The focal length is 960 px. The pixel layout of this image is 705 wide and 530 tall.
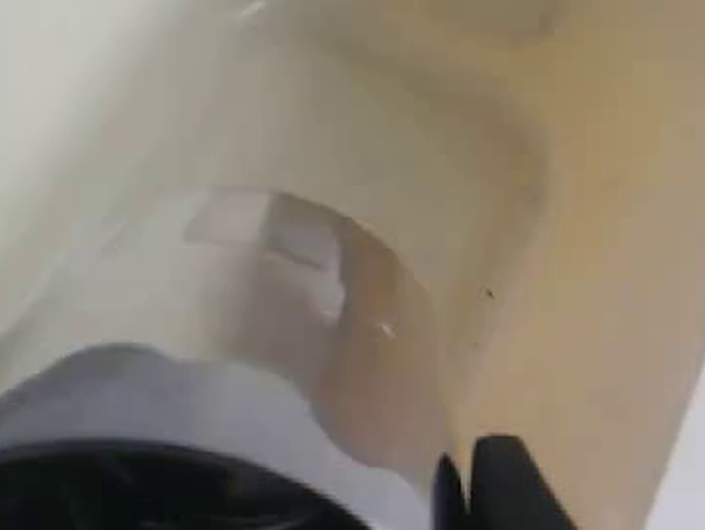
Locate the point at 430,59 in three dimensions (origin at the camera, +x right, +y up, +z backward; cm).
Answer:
(2.9, 7.7, -35.8)

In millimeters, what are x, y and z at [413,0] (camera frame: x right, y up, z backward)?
(22, 95, -346)

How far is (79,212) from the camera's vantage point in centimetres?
32.5

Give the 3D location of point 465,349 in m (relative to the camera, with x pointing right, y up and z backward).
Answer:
(0.039, -0.029, -0.331)

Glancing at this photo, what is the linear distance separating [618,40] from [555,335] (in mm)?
101

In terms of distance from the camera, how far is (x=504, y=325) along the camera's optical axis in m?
0.34

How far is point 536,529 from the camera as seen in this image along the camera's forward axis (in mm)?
92

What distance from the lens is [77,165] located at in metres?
0.32

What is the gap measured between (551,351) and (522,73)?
10.5cm

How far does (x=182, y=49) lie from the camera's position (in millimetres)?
326

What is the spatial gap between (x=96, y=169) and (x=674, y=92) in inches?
7.34

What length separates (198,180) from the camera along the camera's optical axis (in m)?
0.33

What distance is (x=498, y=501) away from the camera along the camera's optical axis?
97 mm

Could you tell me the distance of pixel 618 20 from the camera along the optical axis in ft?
1.00

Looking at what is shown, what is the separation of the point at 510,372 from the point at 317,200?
0.09 m

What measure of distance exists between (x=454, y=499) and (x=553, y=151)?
27.3cm

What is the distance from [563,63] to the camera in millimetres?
335
